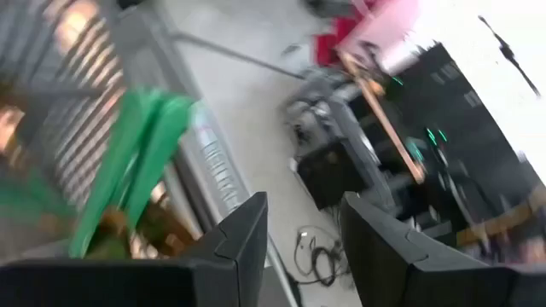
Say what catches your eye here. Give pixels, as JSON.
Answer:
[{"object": "green utensil handles", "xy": [140, 149]}]

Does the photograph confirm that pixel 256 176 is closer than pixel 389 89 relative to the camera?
Yes

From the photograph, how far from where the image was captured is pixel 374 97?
2.289m

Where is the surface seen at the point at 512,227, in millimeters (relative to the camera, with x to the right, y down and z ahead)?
(1809, 552, 2068)

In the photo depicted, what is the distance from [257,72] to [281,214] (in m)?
1.517

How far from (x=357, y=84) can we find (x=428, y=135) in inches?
31.91

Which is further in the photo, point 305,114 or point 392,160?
point 305,114

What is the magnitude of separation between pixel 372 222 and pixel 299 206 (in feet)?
7.081

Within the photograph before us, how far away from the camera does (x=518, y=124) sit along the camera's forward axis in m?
2.198

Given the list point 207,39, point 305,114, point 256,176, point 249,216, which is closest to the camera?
point 249,216

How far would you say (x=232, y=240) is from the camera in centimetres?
6.5

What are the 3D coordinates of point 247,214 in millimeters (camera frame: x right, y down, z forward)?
(-8, 18, 81)

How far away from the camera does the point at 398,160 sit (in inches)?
94.25

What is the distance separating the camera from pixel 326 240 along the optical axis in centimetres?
223.4

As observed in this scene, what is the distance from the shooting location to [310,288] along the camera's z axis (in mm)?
1779

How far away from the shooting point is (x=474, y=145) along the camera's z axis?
2.279 metres

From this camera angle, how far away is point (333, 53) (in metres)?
3.533

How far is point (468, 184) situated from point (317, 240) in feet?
4.420
